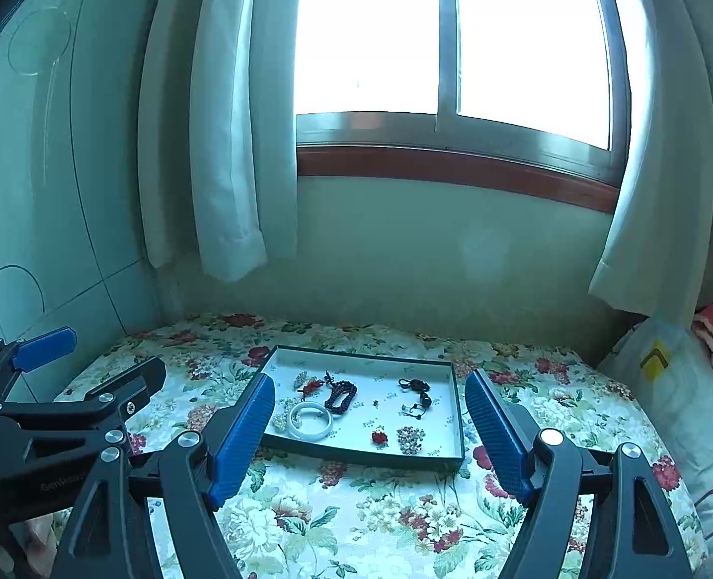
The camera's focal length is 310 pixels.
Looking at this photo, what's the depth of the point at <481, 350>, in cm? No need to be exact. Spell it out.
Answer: Sixty-four centimetres
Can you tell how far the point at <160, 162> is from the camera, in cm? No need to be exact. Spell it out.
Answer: Fifty-eight centimetres
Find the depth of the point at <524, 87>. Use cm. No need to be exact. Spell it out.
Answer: Fifty-nine centimetres
